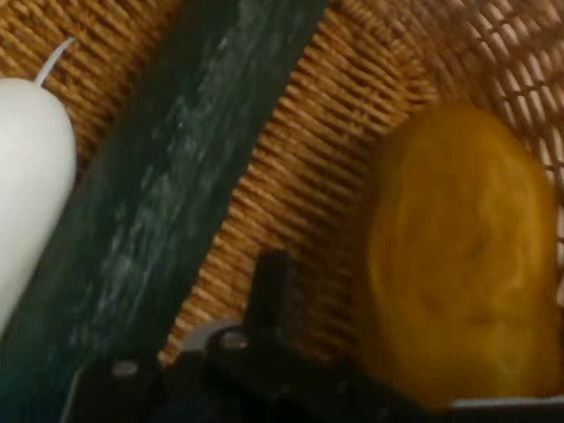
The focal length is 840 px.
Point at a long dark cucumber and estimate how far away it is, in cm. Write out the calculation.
Position in the image: (113, 280)
Edges: (99, 153), (225, 216)
Size in the image = sqrt((225 - 99)**2 + (216 - 153)**2) = 141 px
Real size ~ 3.8 cm
Distance from the camera = focal length * real size / size in the image = 840 * 3.8 / 141 = 22.6 cm
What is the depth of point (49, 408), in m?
0.194
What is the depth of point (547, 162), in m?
0.264
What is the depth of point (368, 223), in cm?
22.4
